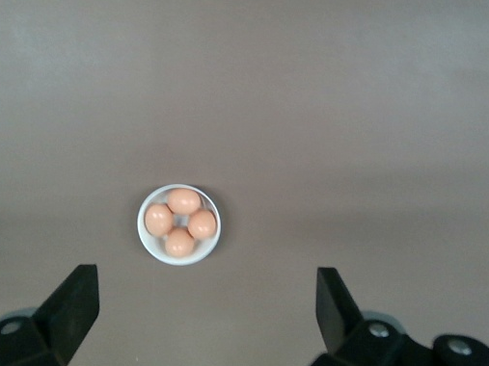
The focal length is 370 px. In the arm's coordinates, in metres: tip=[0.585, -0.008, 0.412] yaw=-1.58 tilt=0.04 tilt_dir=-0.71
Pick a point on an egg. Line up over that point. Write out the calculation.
Egg: at (158, 215)
Where the gripper would land: (218, 154)
Error right in the image ≈ -0.088 m
Error up in the image ≈ -0.082 m
Image right, in the arm's axes = (cos(yaw), sin(yaw)) = (cos(-1.58), sin(-1.58)) = (-0.009, -1.000)
Image up, in the arm's axes = (-sin(yaw), cos(yaw)) = (1.000, -0.009)
Move = error right * image right + error up * image up = -0.088 * (-0.009, -1.000) + (-0.082) * (1.000, -0.009) = (-0.081, 0.089) m
Target = tip + move = (0.585, -0.008) + (-0.081, 0.089) = (0.504, 0.081) m
Length of the move = sqrt((-0.081)^2 + 0.089^2) = 0.120 m
Lined up to begin with (within 0.02 m)? 0.120 >= 0.02, so no
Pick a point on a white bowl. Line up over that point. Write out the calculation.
White bowl: at (153, 244)
Where the gripper would land: (218, 154)
Error right in the image ≈ -0.098 m
Error up in the image ≈ -0.129 m
Image right, in the arm's axes = (cos(yaw), sin(yaw)) = (cos(-1.58), sin(-1.58)) = (-0.009, -1.000)
Image up, in the arm's axes = (-sin(yaw), cos(yaw)) = (1.000, -0.009)
Move = error right * image right + error up * image up = -0.098 * (-0.009, -1.000) + (-0.129) * (1.000, -0.009) = (-0.128, 0.099) m
Target = tip + move = (0.585, -0.008) + (-0.128, 0.099) = (0.457, 0.091) m
Length of the move = sqrt((-0.128)^2 + 0.099^2) = 0.162 m
Lined up to begin with (within 0.02 m)? 0.162 >= 0.02, so no
